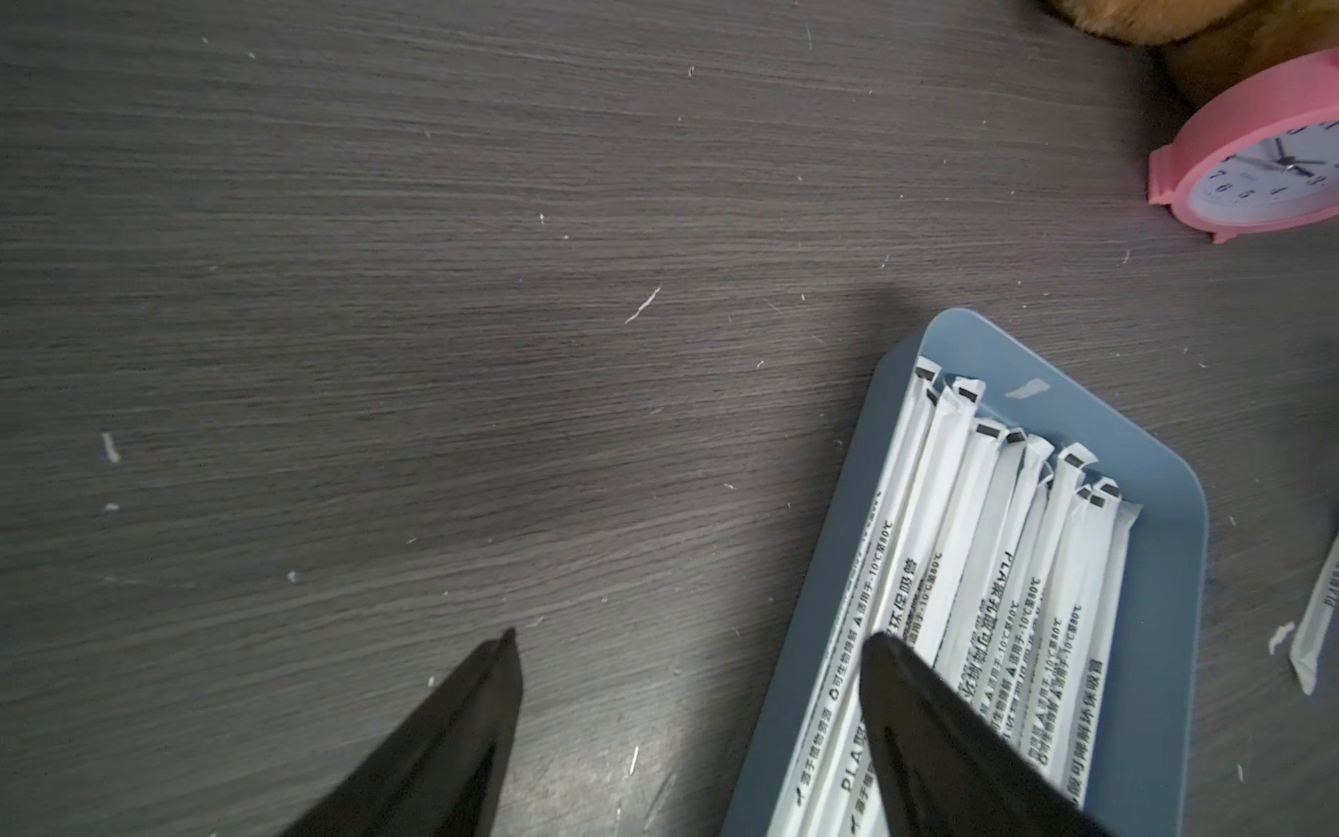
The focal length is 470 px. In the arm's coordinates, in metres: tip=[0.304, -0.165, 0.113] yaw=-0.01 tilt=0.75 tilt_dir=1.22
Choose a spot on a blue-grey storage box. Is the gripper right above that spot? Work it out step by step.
Blue-grey storage box: at (1137, 786)
Going straight down, the gripper lands at: (606, 599)
Offset right in the image ≈ 0.239 m
Offset up in the image ≈ -0.083 m
Image right, in the arm's axes = (cos(yaw), sin(yaw)) = (cos(-0.01), sin(-0.01)) = (1.000, -0.010)
Image up, in the arm's axes = (-sin(yaw), cos(yaw)) = (0.010, 1.000)
Move = offset right · image right + offset up · image up = 0.239 · (1.000, -0.010) + (-0.083) · (0.010, 1.000) = (0.238, -0.085) m
Goal = tip + move = (0.304, -0.165) + (0.238, -0.085) = (0.542, -0.250) m
Distance to move = √(0.238² + (-0.085)²) = 0.253 m
Lined up (within 0.02 m)? 0.253 ≥ 0.02, so no
